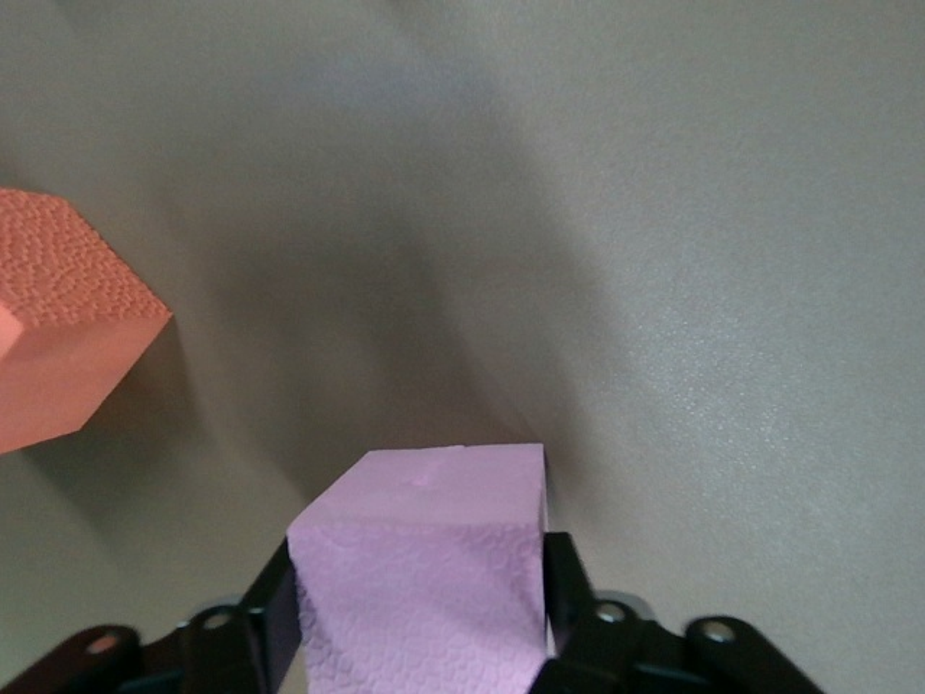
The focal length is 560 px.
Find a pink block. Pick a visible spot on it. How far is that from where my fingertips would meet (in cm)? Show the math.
Where the fingertips would meet: pixel (428, 553), depth ≈ 16.4 cm
Pink block: pixel (415, 555), depth ≈ 12.4 cm
Forward = object depth − fingertip depth = 12.4 − 16.4 = -4.0 cm
Right of the fingertips ≈ 0.0 cm
Down from the fingertips ≈ -1.4 cm
Straight-line distance = √(forward² + right² + down²) = √((-4.0)² + 0.0² + (-1.4)²) = 4.2 cm
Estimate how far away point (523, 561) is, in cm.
12.1
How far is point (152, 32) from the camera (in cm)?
18.6
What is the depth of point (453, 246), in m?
0.179
